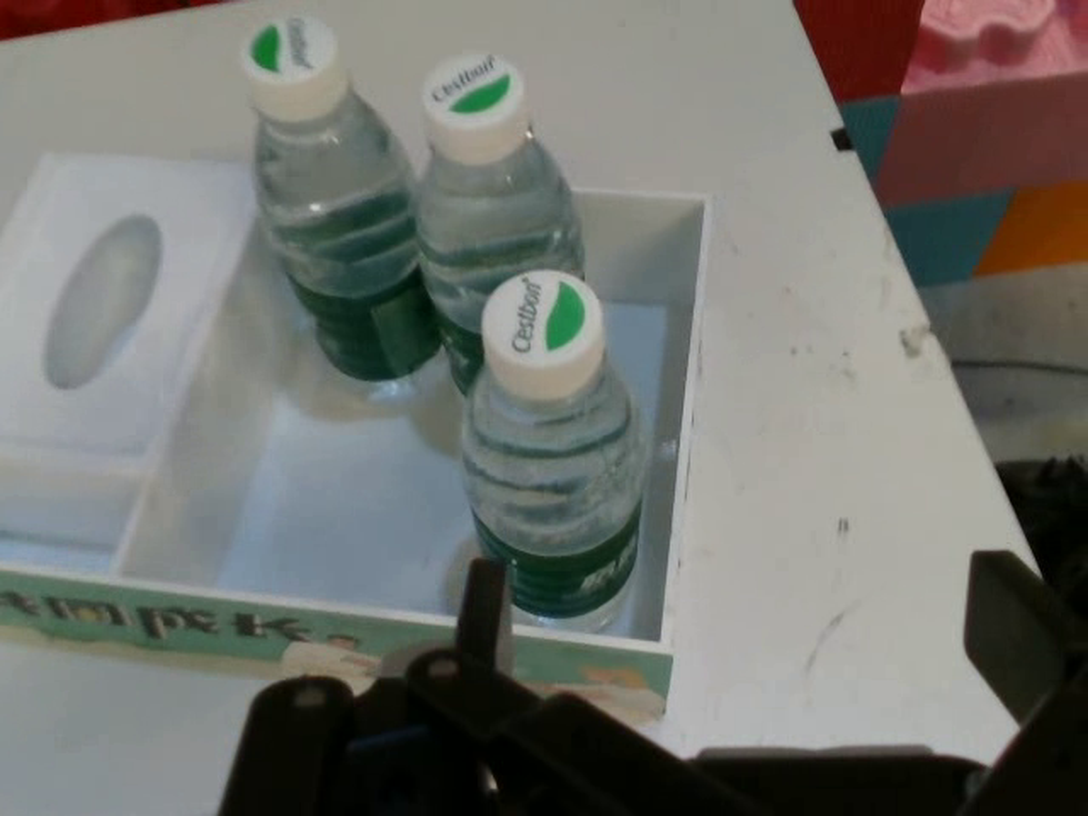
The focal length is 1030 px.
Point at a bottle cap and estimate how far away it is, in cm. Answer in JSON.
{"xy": [541, 318], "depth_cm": 27.0}
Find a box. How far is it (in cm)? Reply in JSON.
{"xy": [296, 514], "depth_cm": 45.6}
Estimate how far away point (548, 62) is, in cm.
58.9
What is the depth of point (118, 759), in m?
0.411
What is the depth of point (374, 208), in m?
0.370
